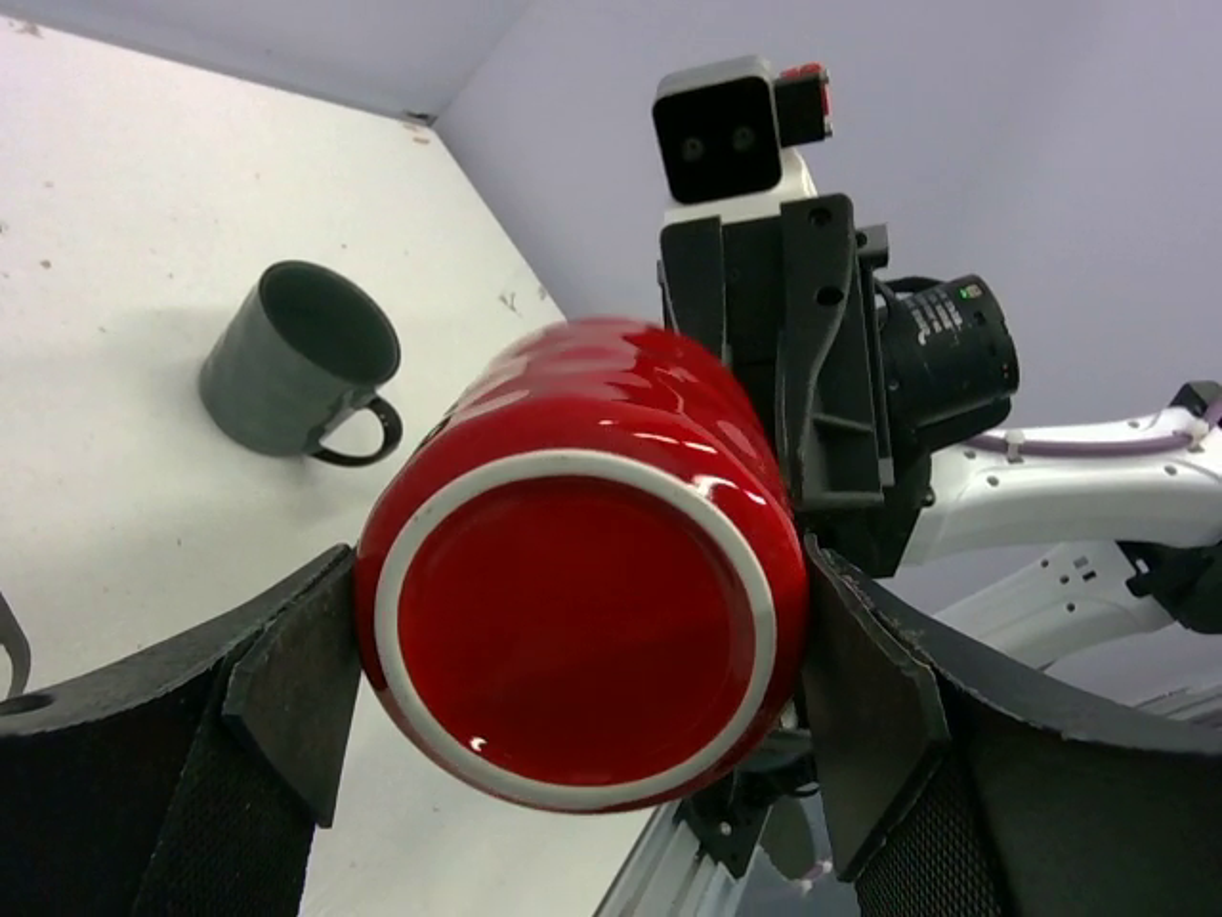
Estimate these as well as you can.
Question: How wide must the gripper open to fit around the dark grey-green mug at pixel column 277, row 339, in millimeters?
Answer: 109 millimetres

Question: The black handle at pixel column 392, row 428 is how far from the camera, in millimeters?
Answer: 445 millimetres

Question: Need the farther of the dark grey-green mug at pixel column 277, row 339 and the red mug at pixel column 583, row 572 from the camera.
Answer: the dark grey-green mug

